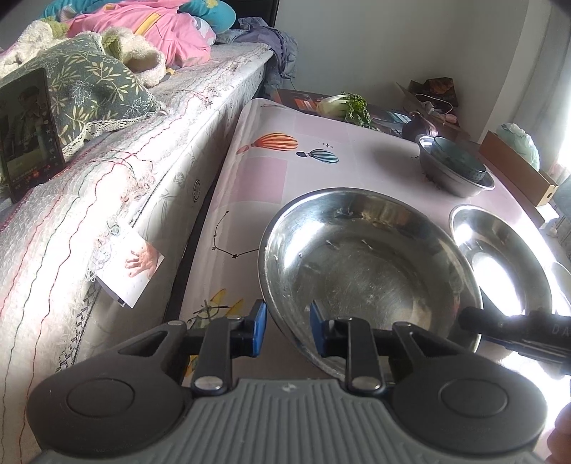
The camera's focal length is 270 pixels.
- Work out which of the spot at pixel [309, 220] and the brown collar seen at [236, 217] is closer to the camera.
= No brown collar in view
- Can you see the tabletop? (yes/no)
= Yes
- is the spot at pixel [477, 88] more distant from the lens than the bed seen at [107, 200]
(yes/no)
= Yes
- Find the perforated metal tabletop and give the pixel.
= Not in this picture
